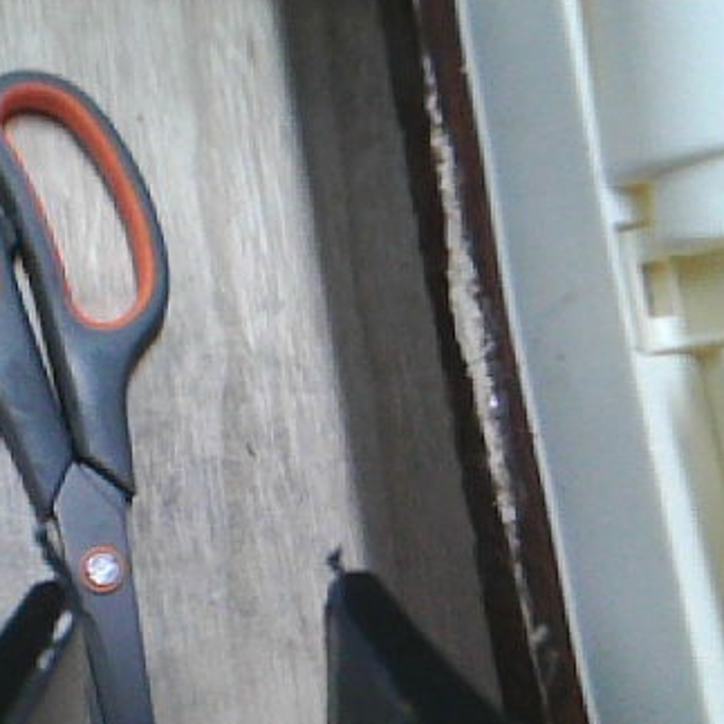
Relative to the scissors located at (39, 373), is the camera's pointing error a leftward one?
No
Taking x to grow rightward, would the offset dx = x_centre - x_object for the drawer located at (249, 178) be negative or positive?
Positive
